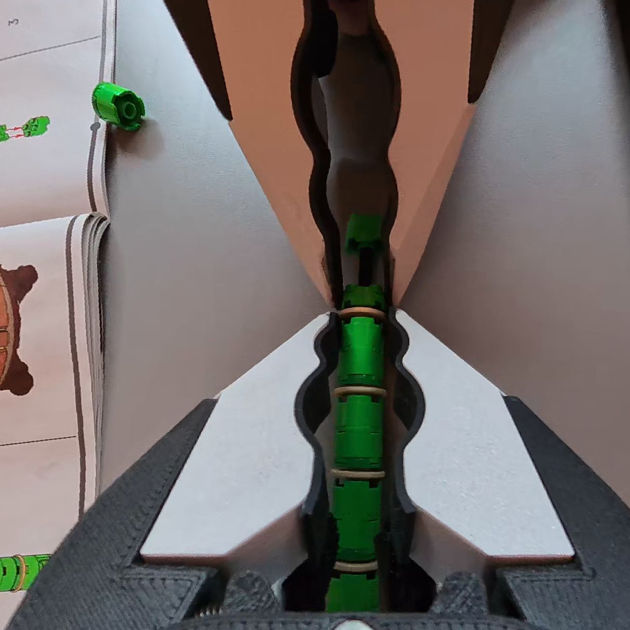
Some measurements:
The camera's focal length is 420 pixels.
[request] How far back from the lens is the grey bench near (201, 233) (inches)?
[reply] 7.3 inches
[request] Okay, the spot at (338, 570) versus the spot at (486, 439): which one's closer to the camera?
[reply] the spot at (486, 439)
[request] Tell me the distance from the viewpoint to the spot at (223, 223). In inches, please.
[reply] 7.2 inches
